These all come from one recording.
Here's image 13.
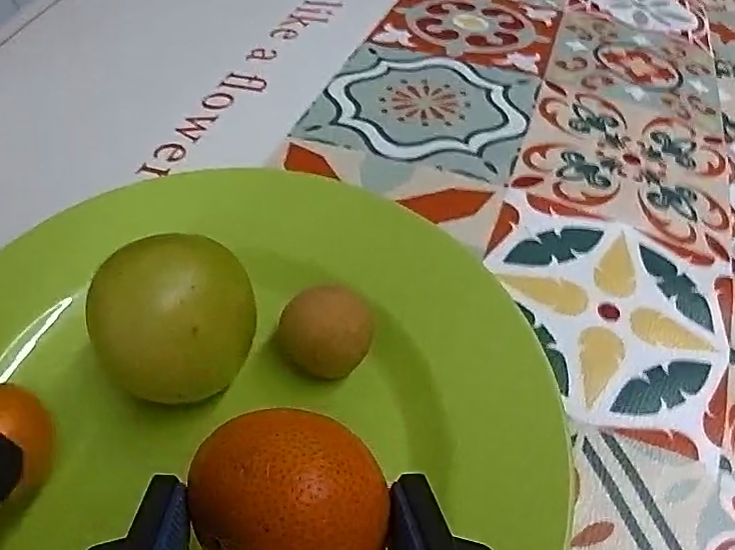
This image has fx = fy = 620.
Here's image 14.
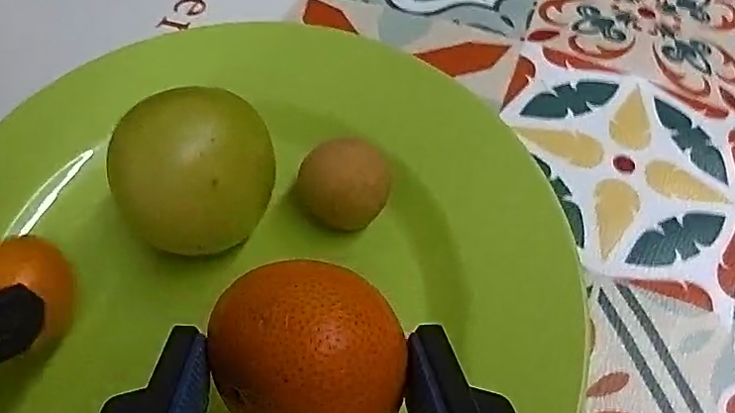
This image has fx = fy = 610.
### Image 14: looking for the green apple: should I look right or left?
left

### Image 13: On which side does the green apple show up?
left

